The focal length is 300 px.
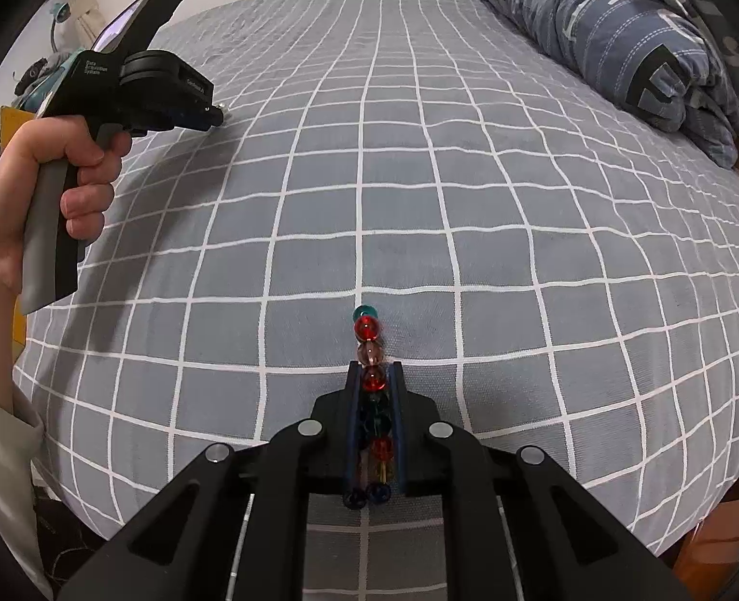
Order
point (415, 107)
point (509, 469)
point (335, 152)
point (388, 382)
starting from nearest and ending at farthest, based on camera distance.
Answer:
point (509, 469), point (388, 382), point (335, 152), point (415, 107)

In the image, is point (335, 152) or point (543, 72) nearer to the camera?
point (335, 152)

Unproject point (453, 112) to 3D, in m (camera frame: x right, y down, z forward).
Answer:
(0.070, -0.158, 0.207)

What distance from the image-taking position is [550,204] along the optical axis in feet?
0.530

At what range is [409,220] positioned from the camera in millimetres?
164

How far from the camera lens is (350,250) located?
15.7cm

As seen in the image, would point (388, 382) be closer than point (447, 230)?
Yes

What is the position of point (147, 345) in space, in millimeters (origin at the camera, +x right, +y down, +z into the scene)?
(-131, 26, 138)

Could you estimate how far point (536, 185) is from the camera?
169 mm

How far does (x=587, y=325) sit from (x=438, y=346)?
8.6cm

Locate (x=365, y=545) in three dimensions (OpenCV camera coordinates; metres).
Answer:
(-0.003, 0.102, 0.093)

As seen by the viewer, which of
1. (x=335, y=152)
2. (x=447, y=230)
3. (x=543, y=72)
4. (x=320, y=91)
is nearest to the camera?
(x=447, y=230)

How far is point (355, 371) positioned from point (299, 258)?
0.253 feet

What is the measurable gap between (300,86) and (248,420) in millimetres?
312

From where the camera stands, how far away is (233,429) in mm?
120

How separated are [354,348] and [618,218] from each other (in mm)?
207

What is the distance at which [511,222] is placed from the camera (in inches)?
6.23

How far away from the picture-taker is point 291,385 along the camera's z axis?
129 millimetres

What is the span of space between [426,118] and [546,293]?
166mm

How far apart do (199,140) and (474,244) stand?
0.259 metres

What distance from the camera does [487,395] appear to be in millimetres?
121

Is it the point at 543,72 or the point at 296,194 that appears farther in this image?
the point at 543,72

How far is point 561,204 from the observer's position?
0.161 meters
